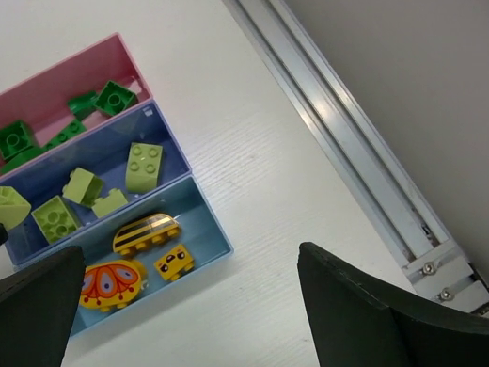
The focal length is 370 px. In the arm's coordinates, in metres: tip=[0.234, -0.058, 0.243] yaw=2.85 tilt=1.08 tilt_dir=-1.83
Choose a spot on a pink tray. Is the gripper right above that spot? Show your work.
Pink tray: at (37, 102)
Where the gripper would land: (213, 269)
Offset right in the image ~ -0.170 m
Offset up in the image ~ 0.163 m
Image right, in the arm's axes = (cos(yaw), sin(yaw)) = (cos(2.85), sin(2.85)) = (-0.958, 0.287)
Image up, in the arm's axes = (-sin(yaw), cos(yaw)) = (-0.287, -0.958)
Move = offset right * image right + offset up * image up = -0.170 * (-0.958, 0.287) + 0.163 * (-0.287, -0.958) = (0.116, -0.205) m
Goal = tip + move = (0.234, -0.058) + (0.116, -0.205) = (0.350, -0.263) m
Distance to move = sqrt(0.116**2 + (-0.205)**2) = 0.236 m
Lined up (within 0.02 m)? 0.236 >= 0.02, so no
